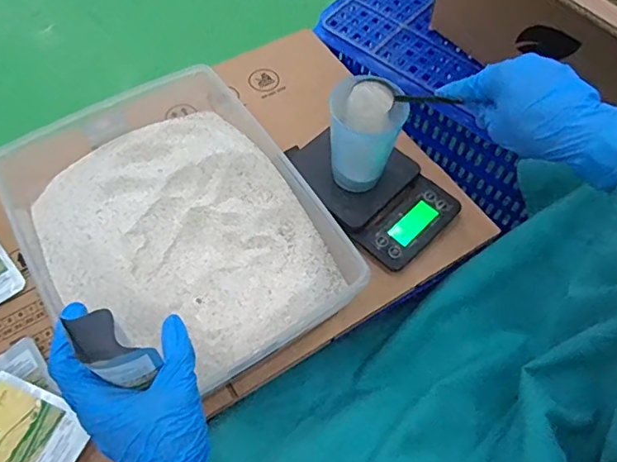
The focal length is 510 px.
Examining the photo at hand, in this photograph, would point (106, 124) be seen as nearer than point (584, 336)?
No

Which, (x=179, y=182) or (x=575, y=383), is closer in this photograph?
(x=575, y=383)

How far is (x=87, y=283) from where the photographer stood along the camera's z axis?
1.718 feet

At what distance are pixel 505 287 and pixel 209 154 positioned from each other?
377 millimetres

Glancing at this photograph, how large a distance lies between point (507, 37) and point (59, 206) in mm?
629

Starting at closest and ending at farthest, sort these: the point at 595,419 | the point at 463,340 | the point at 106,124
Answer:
the point at 595,419 → the point at 463,340 → the point at 106,124

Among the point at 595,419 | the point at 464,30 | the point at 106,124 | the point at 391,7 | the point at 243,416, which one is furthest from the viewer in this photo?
the point at 391,7

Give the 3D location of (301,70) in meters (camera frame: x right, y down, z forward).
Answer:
(-0.010, -0.232, 0.750)

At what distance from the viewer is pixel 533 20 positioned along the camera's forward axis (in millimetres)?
667

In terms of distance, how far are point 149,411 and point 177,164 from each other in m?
0.355

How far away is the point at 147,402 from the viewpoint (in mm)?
338

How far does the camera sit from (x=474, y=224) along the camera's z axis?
623 millimetres

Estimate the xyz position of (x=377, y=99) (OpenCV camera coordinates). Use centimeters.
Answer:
(7.0, -13.4, 53.1)

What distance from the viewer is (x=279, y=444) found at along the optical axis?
0.464 m

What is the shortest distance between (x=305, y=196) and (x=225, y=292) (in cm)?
13.9

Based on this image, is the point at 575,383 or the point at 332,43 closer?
the point at 575,383

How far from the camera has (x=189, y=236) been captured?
585 millimetres

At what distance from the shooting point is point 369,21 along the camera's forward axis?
844 mm

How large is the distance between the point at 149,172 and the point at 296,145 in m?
0.191

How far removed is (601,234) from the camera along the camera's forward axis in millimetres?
516

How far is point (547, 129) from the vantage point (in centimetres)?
39.9

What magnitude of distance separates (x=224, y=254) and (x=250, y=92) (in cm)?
26.6

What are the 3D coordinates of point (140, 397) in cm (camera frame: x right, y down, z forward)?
(-11.2, 11.1, 33.9)
